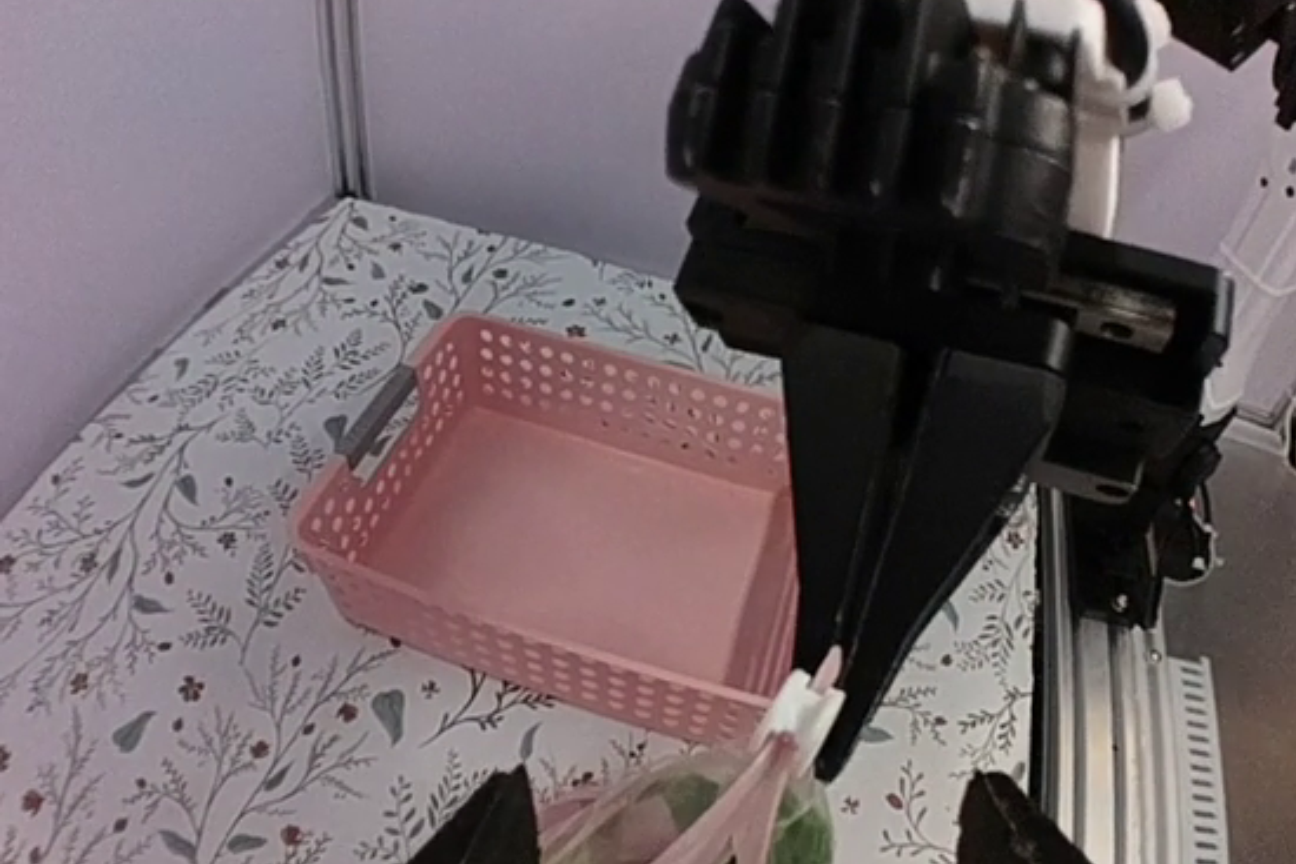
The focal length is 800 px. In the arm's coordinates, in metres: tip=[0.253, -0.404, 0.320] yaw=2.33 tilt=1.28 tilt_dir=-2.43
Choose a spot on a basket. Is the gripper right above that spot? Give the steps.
Basket: at (573, 533)
Where the gripper would land: below the image
Error right in the image: about -0.062 m
Error up in the image: about 0.278 m
Image right, in the arm's axes = (cos(yaw), sin(yaw)) = (cos(2.33), sin(2.33)) = (-0.688, 0.725)
Image up, in the arm's axes = (-sin(yaw), cos(yaw)) = (-0.725, -0.688)
Move = error right * image right + error up * image up = -0.062 * (-0.688, 0.725) + 0.278 * (-0.725, -0.688) = (-0.159, -0.236) m
Goal = tip + move = (0.253, -0.404) + (-0.159, -0.236) = (0.094, -0.640) m
Length of the move = sqrt((-0.159)^2 + (-0.236)^2) = 0.285 m
Lined up (within 0.02 m)? 0.285 >= 0.02, so no
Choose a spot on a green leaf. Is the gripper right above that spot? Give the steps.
Green leaf: at (128, 735)
Where the gripper would land: below the image
Error right in the image: about -0.302 m
Error up in the image: about 0.085 m
Image right, in the arm's axes = (cos(yaw), sin(yaw)) = (cos(2.33), sin(2.33)) = (-0.688, 0.725)
Image up, in the arm's axes = (-sin(yaw), cos(yaw)) = (-0.725, -0.688)
Move = error right * image right + error up * image up = -0.302 * (-0.688, 0.725) + 0.085 * (-0.725, -0.688) = (0.146, -0.277) m
Goal = tip + move = (0.253, -0.404) + (0.146, -0.277) = (0.399, -0.681) m
Length of the move = sqrt(0.146^2 + (-0.277)^2) = 0.313 m
Lined up (within 0.02 m)? 0.313 >= 0.02, so no
